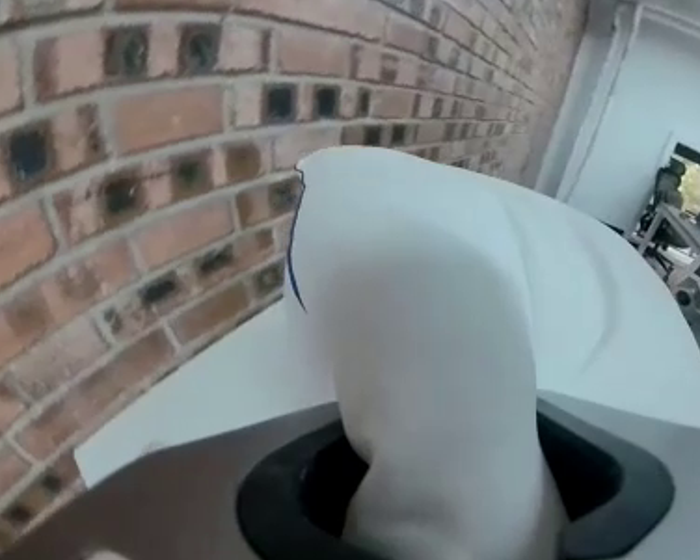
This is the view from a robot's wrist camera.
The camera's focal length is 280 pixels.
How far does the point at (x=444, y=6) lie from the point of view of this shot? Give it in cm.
39 cm.
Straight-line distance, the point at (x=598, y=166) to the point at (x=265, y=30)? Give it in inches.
132 in.
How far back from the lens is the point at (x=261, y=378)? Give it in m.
0.37 m.
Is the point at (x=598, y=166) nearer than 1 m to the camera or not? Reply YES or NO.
NO.
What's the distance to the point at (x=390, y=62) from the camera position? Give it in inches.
16 in.
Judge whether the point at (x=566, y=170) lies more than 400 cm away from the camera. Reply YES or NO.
NO.
